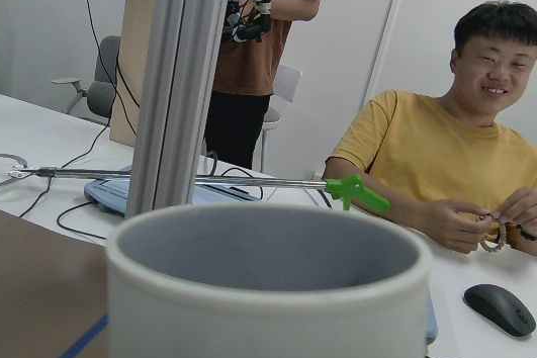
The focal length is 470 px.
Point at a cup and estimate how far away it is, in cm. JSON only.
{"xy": [185, 289], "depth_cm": 9.5}
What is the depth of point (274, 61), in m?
1.606
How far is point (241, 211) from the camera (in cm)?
16.1
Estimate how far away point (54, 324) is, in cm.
42.5
